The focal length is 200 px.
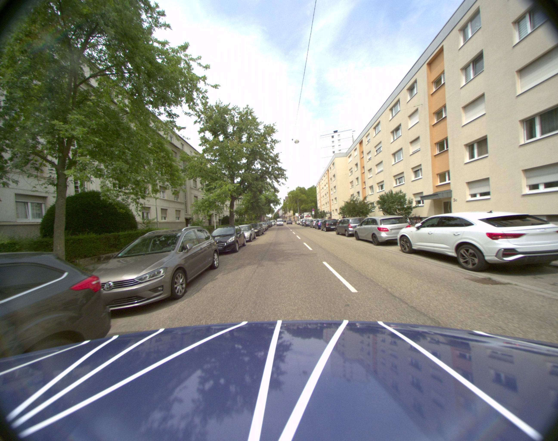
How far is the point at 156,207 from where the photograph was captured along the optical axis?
2444 cm

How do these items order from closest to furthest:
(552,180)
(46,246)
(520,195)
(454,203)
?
(46,246) < (552,180) < (520,195) < (454,203)

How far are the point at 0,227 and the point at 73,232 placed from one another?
5.14 m

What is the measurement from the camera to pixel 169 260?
14.8 ft

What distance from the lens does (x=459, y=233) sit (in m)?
5.57

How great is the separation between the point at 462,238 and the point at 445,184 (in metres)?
15.0

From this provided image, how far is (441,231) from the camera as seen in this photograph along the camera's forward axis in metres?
6.22

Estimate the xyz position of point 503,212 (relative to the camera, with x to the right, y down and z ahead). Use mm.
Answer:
(13716, -630, 12043)

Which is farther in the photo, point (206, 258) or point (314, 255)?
point (314, 255)

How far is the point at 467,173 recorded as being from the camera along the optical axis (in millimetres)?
14324

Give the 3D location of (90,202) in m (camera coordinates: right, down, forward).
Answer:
(-10.42, -1.11, 10.76)

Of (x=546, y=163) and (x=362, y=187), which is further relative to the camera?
(x=362, y=187)

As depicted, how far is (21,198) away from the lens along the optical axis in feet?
39.2

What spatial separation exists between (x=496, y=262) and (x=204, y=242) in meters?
7.91

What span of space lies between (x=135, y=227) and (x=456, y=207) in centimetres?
2335

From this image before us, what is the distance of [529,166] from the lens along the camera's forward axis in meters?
10.6

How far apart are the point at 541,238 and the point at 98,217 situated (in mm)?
16656

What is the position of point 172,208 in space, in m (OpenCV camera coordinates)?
(-15.43, -1.99, 28.13)

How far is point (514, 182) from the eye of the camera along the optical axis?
37.1 feet

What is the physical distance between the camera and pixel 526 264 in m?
4.35

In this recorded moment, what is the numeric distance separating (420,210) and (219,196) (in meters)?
21.2

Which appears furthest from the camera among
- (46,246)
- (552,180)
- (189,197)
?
(189,197)
